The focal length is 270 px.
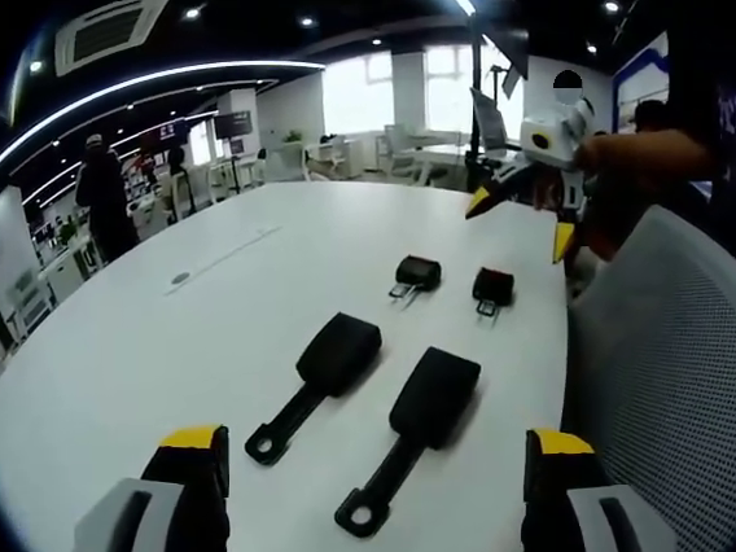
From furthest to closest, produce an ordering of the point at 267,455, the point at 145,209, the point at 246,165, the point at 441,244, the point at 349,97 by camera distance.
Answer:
the point at 349,97 > the point at 246,165 > the point at 145,209 > the point at 441,244 > the point at 267,455

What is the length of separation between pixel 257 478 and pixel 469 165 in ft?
3.469

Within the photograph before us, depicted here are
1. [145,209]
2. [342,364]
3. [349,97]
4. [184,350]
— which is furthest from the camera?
[349,97]

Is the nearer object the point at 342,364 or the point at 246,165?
the point at 342,364

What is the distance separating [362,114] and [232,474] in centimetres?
534.7

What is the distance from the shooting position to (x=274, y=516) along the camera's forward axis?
128mm

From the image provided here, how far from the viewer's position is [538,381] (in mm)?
208

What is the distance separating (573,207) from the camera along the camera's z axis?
251mm

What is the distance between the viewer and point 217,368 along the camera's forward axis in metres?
0.251

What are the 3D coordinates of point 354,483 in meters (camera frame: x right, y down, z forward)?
(-0.010, 0.146, 0.153)

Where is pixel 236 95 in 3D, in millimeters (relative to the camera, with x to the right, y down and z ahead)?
(-2826, -3963, 4474)

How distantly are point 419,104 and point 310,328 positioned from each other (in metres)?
4.641

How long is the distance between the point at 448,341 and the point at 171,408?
0.984 ft

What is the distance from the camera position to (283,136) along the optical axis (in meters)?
5.435

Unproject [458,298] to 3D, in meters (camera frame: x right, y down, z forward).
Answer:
(0.112, 0.027, 0.326)

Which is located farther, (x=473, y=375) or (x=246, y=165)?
(x=246, y=165)

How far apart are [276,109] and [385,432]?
6716 mm

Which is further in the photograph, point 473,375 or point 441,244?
point 441,244

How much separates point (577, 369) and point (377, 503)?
9.92 inches

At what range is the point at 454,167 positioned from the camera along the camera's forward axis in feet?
7.771

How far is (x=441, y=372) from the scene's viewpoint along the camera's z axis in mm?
200

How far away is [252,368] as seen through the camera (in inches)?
9.85

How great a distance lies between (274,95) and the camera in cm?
502.7
